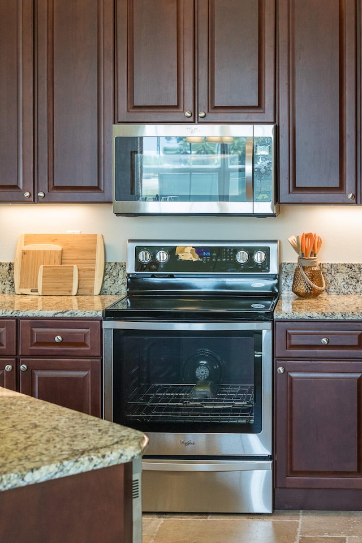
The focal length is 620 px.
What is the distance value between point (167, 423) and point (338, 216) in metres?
1.40

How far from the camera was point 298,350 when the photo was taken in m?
2.62

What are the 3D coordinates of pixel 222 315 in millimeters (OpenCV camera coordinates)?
(172, 187, 2596)

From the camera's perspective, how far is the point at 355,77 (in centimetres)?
283

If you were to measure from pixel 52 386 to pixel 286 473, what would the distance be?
108 centimetres

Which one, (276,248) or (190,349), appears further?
(276,248)

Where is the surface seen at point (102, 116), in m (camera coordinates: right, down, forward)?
(-0.38, -0.74, 2.94)

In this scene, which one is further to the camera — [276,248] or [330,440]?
[276,248]

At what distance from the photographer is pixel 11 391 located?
1.37 metres

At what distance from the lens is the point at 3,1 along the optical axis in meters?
2.95

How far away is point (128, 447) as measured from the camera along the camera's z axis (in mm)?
995

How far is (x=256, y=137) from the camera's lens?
283 centimetres

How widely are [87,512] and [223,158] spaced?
2.07 metres

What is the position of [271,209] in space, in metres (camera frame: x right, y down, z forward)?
(0.42, -0.28, 2.83)

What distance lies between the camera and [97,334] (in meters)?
2.65

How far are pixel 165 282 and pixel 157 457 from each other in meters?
0.88

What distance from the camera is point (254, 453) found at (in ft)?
8.66

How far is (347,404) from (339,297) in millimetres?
614

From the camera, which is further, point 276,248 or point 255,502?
point 276,248

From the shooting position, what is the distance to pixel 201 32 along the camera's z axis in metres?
2.88

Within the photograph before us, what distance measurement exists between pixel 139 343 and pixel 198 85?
123 cm
